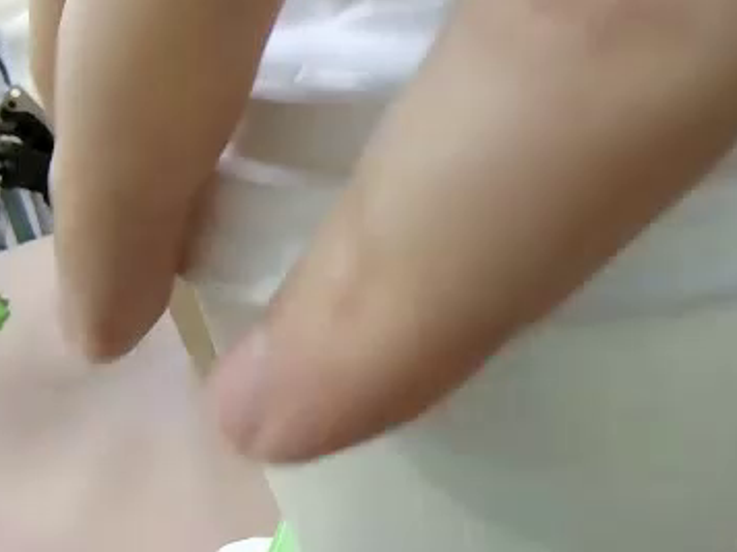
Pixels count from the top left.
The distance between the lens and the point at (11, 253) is 772 mm.
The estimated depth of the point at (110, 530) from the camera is 349 mm.
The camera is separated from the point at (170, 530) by 342 mm.
